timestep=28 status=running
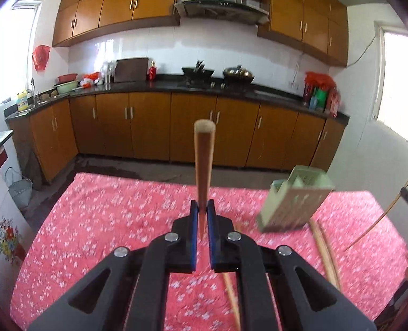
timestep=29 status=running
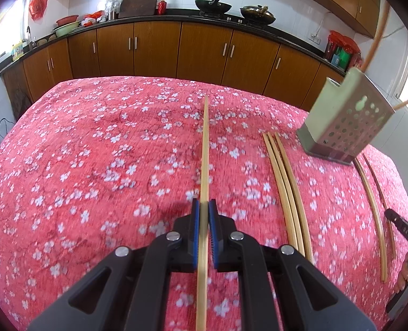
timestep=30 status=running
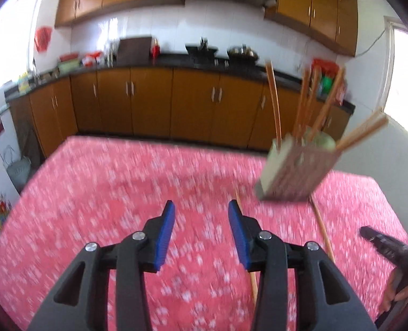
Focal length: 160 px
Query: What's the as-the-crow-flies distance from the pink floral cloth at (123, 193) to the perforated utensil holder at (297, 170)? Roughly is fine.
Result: roughly 0.3 m
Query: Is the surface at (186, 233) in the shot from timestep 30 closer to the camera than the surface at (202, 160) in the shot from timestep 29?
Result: no
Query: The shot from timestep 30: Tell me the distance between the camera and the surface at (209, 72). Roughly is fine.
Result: roughly 1.2 m
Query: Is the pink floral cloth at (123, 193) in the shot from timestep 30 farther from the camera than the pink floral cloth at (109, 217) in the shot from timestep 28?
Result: no
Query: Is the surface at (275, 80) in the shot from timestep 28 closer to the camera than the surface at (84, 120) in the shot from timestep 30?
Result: no
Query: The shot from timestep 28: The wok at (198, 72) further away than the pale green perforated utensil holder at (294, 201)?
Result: yes
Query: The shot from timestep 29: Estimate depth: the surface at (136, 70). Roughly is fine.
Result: roughly 1.2 m
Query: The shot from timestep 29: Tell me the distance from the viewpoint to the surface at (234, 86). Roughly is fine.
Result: roughly 1.3 m
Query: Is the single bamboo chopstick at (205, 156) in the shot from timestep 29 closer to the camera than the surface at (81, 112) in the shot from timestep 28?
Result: yes
